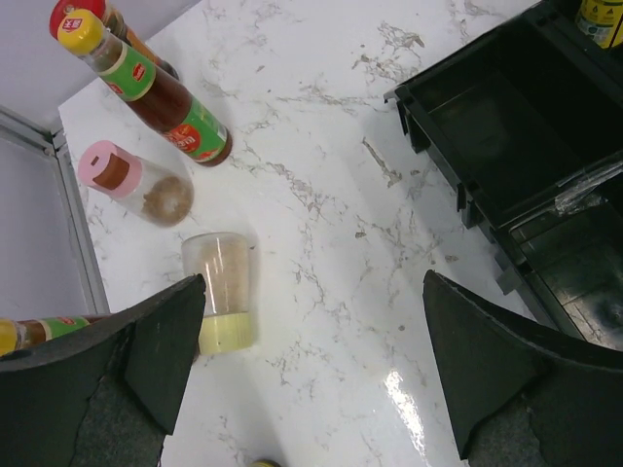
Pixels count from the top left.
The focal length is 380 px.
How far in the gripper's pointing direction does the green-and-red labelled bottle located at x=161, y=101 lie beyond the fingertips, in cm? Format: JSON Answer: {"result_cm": 23.1}
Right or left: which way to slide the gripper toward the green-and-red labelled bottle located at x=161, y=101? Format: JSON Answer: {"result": "left"}
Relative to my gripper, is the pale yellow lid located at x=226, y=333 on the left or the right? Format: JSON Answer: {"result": "left"}
